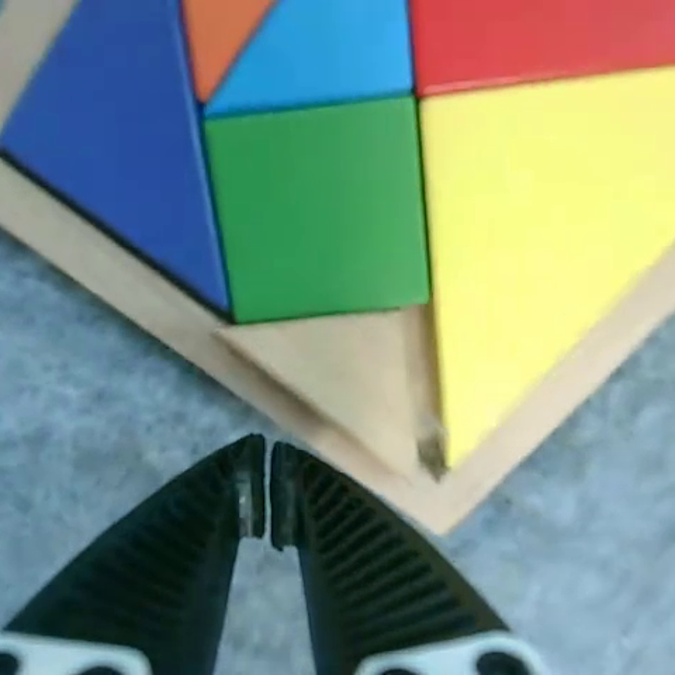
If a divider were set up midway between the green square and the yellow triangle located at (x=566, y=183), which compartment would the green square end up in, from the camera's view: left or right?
left

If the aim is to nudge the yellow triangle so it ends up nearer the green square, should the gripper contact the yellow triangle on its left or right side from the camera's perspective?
right

